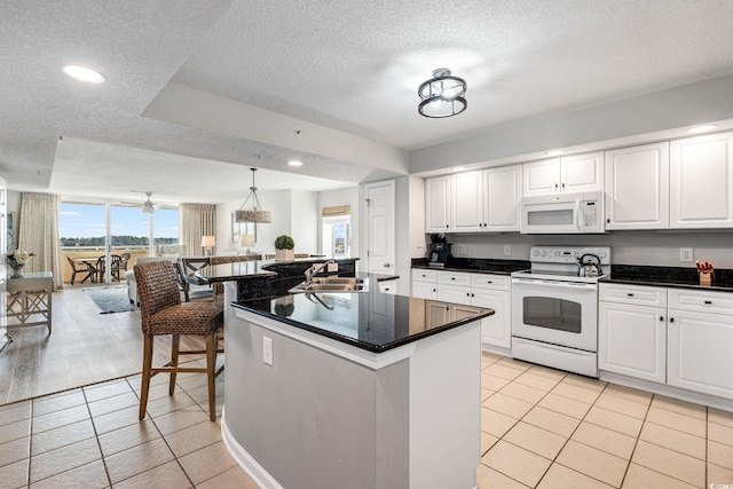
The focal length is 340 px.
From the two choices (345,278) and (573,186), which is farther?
(573,186)

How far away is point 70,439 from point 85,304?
18.0 feet

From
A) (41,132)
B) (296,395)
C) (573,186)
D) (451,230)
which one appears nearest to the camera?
(296,395)

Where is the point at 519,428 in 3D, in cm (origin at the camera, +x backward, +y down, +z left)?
(-229, 123, -102)

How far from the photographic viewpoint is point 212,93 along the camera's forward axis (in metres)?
2.68

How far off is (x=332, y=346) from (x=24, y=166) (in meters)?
4.99

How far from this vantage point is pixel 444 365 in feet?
4.77

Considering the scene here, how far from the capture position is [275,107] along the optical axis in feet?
9.73

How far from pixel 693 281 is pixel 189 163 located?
6104 mm

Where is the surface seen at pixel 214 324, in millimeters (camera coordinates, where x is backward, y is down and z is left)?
(-2266, 528, 1000)

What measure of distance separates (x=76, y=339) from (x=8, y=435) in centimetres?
235

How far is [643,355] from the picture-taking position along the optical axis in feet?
9.20

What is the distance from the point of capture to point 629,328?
9.41 feet

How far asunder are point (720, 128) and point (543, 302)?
6.19ft

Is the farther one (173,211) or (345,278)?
(173,211)

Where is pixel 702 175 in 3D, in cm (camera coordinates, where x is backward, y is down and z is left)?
(-274, -55, -268)

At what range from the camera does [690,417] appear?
2.43 metres

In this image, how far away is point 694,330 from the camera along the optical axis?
8.45ft

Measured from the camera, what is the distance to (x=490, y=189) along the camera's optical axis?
3.98m

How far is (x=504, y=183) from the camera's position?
387 centimetres

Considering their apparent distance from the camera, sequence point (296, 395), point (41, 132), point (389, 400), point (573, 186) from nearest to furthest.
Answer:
point (389, 400) < point (296, 395) < point (41, 132) < point (573, 186)

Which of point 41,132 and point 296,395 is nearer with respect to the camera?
point 296,395

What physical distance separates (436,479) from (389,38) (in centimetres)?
223
